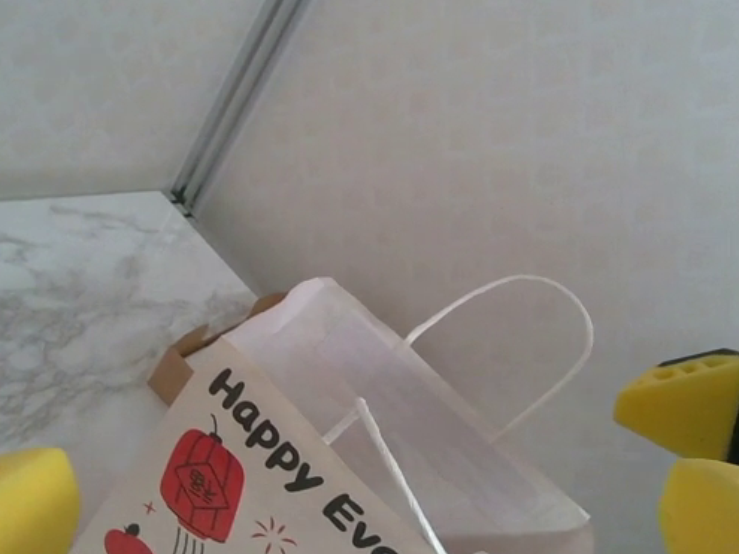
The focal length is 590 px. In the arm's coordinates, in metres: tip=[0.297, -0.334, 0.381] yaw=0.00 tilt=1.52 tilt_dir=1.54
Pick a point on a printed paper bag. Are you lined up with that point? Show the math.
Printed paper bag: at (241, 547)
Where the gripper would land if lowered straight down: below the image
Offset right in the image ≈ 0.043 m
Offset up in the image ≈ 0.109 m
Image right, in the arm's axes = (cos(yaw), sin(yaw)) = (cos(0.00), sin(0.00)) = (1.000, 0.000)
Image up, in the arm's axes = (-sin(yaw), cos(yaw)) = (0.000, 1.000)
Move = offset right · image right + offset up · image up = 0.043 · (1.000, 0.000) + 0.109 · (0.000, 1.000) = (0.043, 0.109) m
Goal = tip + move = (0.297, -0.334) + (0.043, 0.109) = (0.340, -0.225) m
Length of the move = √(0.043² + 0.109²) = 0.117 m
Lined up (within 0.02 m)? 0.117 ≥ 0.02, so no
